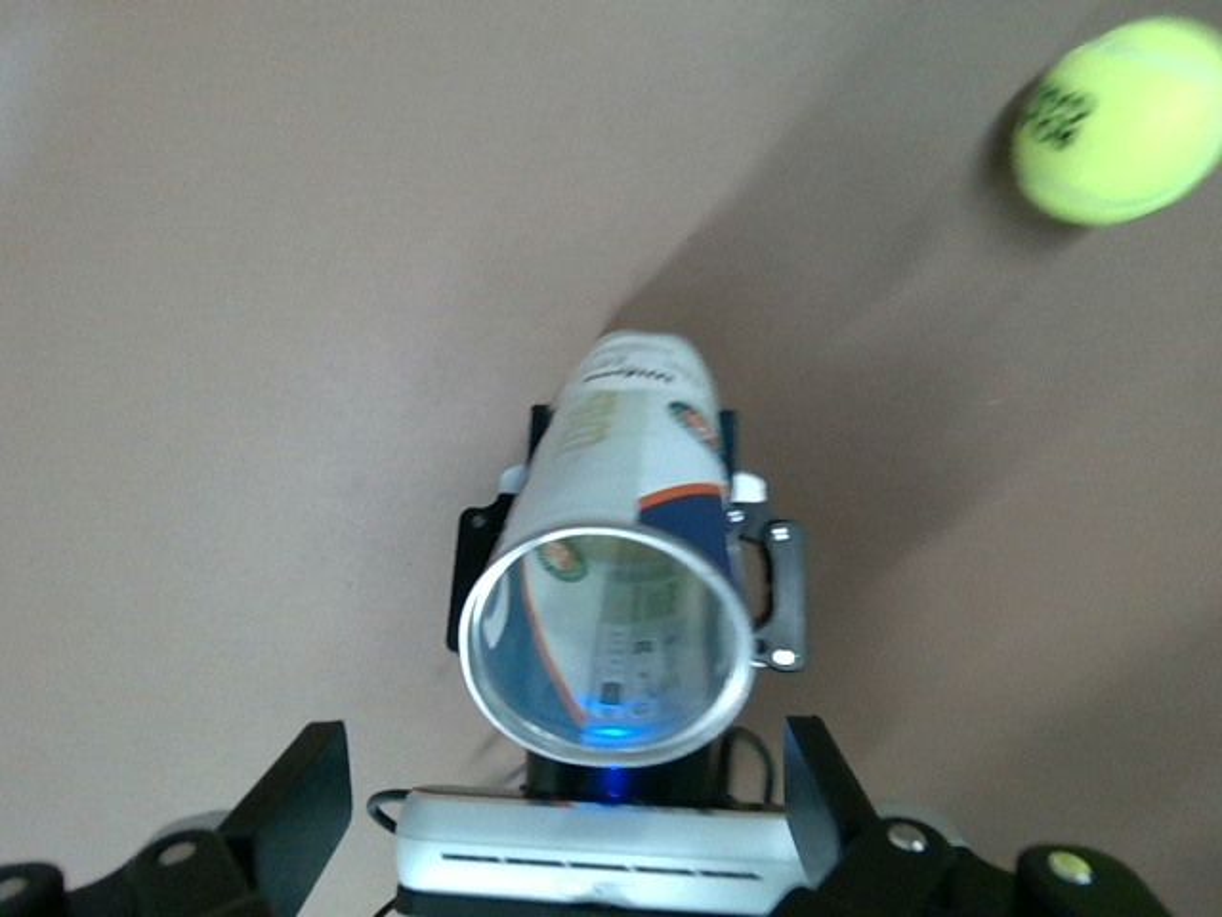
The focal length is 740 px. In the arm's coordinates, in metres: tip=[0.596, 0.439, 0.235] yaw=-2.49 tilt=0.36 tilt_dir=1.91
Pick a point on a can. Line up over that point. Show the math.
Can: pixel (604, 631)
Going straight down, the gripper lands at: (642, 374)
Offset right in the image ≈ 0.001 m
Offset up in the image ≈ -0.023 m
Image right, in the arm's axes = (cos(yaw), sin(yaw)) = (cos(-2.49), sin(-2.49)) = (-0.795, -0.606)
Image up, in the arm's axes = (-sin(yaw), cos(yaw)) = (0.606, -0.795)
Move = offset right × image right + offset up × image up = 0.001 × (-0.795, -0.606) + (-0.023) × (0.606, -0.795) = (-0.015, 0.018) m
Goal = tip + move = (0.596, 0.439) + (-0.015, 0.018) = (0.581, 0.457) m
Length of the move = √((-0.015)² + 0.018²) = 0.023 m
Lined up already (within 0.02 m)? 0.023 ≥ 0.02, so no
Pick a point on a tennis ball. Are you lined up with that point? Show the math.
Tennis ball: pixel (1117, 134)
Going straight down, the gripper lands at: (642, 374)
Offset right in the image ≈ 0.170 m
Offset up in the image ≈ 0.114 m
Image right, in the arm's axes = (cos(yaw), sin(yaw)) = (cos(-2.49), sin(-2.49)) = (-0.795, -0.606)
Image up, in the arm's axes = (-sin(yaw), cos(yaw)) = (0.606, -0.795)
Move = offset right × image right + offset up × image up = 0.170 × (-0.795, -0.606) + 0.114 × (0.606, -0.795) = (-0.066, -0.194) m
Goal = tip + move = (0.596, 0.439) + (-0.066, -0.194) = (0.530, 0.245) m
Length of the move = √((-0.066)² + (-0.194)²) = 0.205 m
Lined up (within 0.02 m)? 0.205 ≥ 0.02, so no
